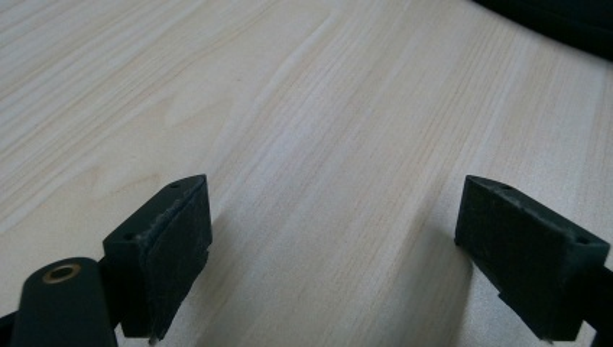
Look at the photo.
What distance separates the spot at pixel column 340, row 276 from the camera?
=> Roughly 100 mm.
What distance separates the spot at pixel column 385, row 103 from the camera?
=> Roughly 133 mm.
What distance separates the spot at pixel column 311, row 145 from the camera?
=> Roughly 123 mm.
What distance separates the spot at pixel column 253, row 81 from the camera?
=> Roughly 138 mm.
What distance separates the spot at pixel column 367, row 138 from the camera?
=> Roughly 124 mm.
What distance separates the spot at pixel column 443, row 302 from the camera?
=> Roughly 97 mm.
